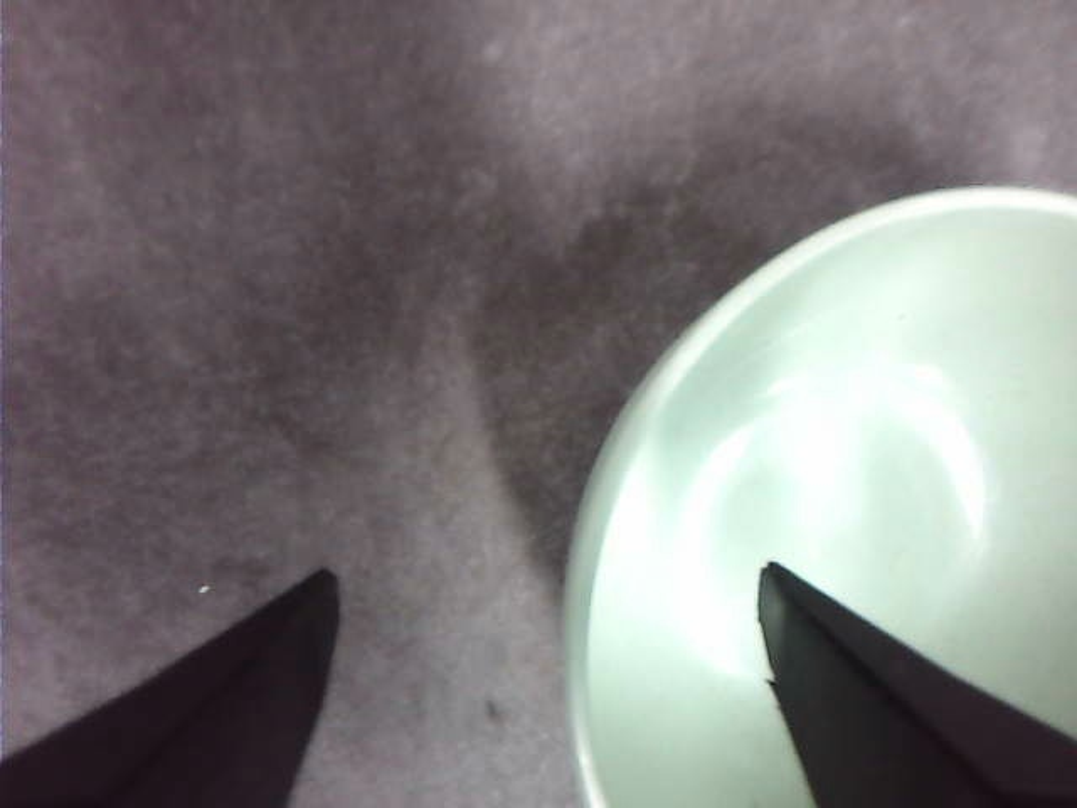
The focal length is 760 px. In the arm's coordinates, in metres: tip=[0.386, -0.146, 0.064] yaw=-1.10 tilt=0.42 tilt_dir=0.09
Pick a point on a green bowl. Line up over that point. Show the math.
Green bowl: at (859, 425)
Where the gripper would land: (557, 588)
Error right in the image ≈ 0.069 m
Error up in the image ≈ 0.025 m
Image right, in the arm's axes = (cos(yaw), sin(yaw)) = (cos(-1.10), sin(-1.10)) = (0.454, -0.891)
Image up, in the arm's axes = (-sin(yaw), cos(yaw)) = (0.891, 0.454)
Move = error right × image right + error up × image up = 0.069 × (0.454, -0.891) + 0.025 × (0.891, 0.454) = (0.054, -0.050) m
New position = tip + move = (0.386, -0.146) + (0.054, -0.050) = (0.440, -0.196) m
Length of the move = √(0.054² + (-0.050)²) = 0.074 m
Lined up before the move (within 0.02 m)? 0.074 ≥ 0.02, so no
